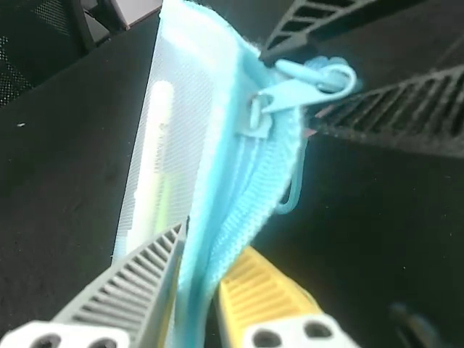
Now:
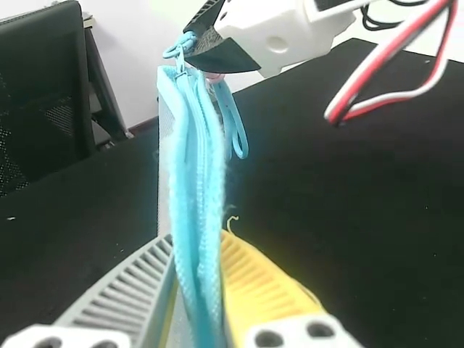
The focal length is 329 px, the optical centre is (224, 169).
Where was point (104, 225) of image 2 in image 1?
[114, 126]
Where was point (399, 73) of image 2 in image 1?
out of view
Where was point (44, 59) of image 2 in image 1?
out of view
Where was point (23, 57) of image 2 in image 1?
out of view
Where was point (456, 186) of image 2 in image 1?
out of view
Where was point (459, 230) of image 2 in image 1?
out of view
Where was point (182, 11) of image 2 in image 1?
out of view
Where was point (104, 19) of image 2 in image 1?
out of view
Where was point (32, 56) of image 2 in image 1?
out of view
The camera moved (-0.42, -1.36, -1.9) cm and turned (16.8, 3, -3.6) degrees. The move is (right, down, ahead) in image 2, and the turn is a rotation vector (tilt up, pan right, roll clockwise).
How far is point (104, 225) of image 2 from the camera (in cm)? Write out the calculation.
Match in image 1: (114, 126)
Lens distortion: small
Without the rotation = (114, 126) rotated by (-16.8, -3, 3.6) degrees = (94, 216)
Shift in x = 94 - 104 = -10 px
Pixels from centre = 94 - 224 = -130 px
Depth = (focal length × move right - pixels from centre × move ahead) / shift = (329 × (-0.42) - (-130) × (-1.9)) / (-10) = (-138.18 - 247) / (-10) = -385.18 / (-10) = 38.5 cm
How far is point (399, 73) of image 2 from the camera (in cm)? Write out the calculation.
Match in image 1: out of view, so can't triangulate
Depth ≈ 53.8 cm
